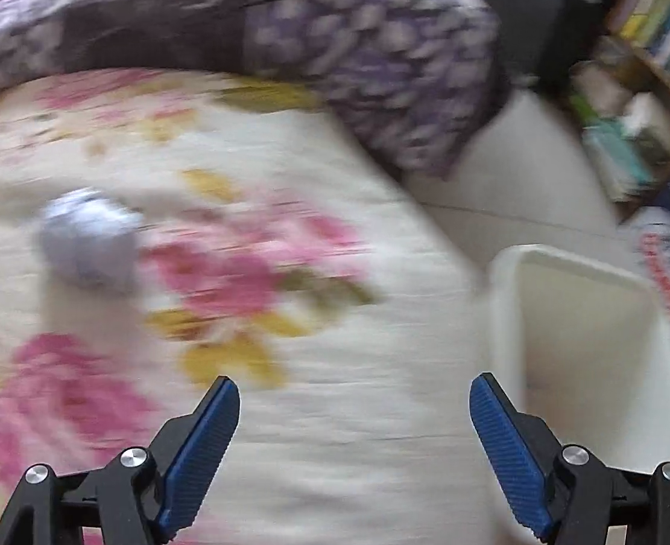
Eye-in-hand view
The range from the camera to pixel (249, 489) is 164 millimetres.
Of the pair pixel (501, 420) and pixel (439, 483), the one farther out is pixel (439, 483).
Weighing pixel (143, 172) against pixel (201, 431) for camera distance, the nearer is pixel (201, 431).
Relative to the camera, pixel (488, 366) sits at a depth of 216 millimetres.
The distance from the camera to pixel (421, 192) comes out to 651 millimetres.
Pixel (439, 483) and pixel (501, 420) are 121 millimetres apart.
